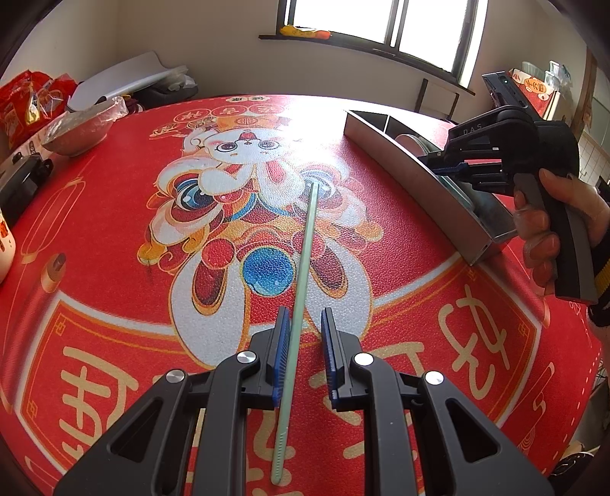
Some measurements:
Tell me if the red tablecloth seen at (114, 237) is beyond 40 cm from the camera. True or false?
false
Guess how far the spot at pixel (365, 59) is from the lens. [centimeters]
94.5 cm
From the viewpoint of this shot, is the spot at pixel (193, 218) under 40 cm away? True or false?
true
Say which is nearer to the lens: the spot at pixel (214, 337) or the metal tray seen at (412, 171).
the spot at pixel (214, 337)
